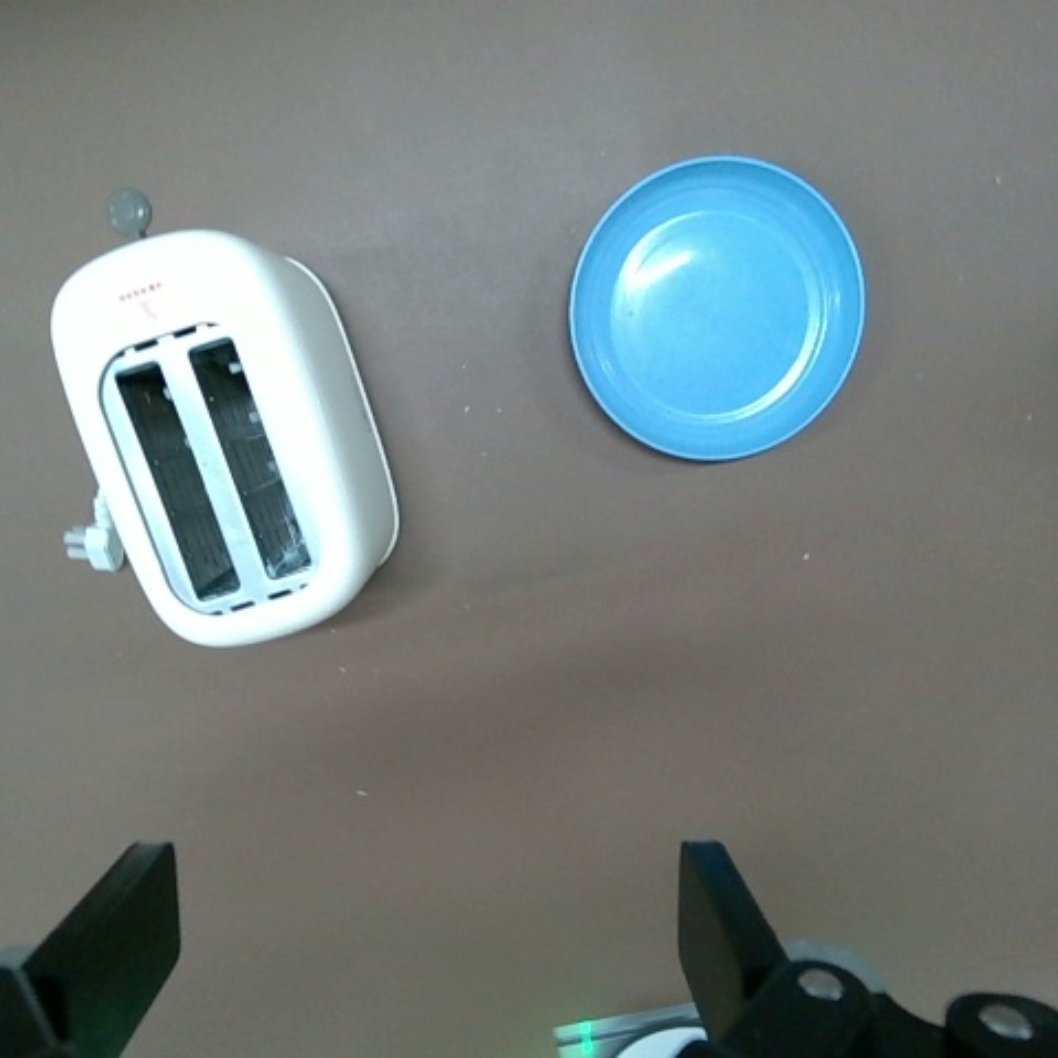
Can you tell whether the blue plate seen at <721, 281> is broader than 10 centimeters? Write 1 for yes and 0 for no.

1

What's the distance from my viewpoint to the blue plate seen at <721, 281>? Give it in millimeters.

582 millimeters

